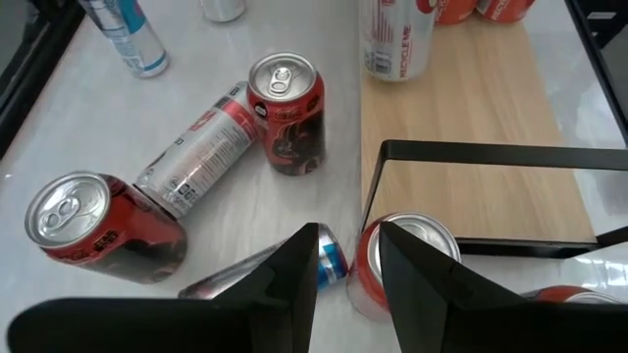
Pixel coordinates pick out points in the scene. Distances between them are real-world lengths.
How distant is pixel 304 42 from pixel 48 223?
363 mm

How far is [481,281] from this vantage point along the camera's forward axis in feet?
0.212

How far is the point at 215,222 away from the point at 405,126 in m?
0.222

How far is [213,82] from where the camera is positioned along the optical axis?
41.9 cm

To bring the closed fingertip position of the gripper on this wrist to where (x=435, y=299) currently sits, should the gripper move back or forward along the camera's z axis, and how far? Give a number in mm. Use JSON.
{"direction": "back", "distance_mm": 46}

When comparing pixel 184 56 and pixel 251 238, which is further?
pixel 184 56

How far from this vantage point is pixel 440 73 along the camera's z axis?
35.4 cm

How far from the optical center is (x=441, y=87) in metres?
0.346

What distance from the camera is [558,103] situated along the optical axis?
0.386 meters

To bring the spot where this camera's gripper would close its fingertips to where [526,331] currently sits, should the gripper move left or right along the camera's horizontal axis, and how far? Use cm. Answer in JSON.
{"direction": "right", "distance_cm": 1.7}

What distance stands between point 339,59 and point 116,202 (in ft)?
1.071

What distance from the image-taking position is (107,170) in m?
0.365

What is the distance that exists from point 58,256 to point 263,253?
0.144m

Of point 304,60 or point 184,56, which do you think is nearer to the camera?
point 304,60

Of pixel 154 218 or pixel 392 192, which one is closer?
pixel 154 218

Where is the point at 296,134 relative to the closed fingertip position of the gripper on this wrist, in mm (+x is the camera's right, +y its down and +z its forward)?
(-27, -58, 164)

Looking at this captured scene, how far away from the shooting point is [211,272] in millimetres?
312

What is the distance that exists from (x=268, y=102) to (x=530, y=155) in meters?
0.175

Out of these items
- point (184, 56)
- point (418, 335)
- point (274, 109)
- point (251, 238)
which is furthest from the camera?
point (184, 56)

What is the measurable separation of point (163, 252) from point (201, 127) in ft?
0.403

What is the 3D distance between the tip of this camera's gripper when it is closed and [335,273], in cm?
16.5

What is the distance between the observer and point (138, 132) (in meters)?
0.387

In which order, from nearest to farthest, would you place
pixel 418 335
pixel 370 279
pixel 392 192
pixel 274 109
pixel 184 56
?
1. pixel 418 335
2. pixel 370 279
3. pixel 274 109
4. pixel 392 192
5. pixel 184 56

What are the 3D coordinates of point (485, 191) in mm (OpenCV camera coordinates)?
(156, 11, 292)

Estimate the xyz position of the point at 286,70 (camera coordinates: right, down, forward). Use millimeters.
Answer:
(-25, -90, 261)

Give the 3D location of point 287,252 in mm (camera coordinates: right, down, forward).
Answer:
(-7, 18, 80)

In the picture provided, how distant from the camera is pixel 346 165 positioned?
361 millimetres
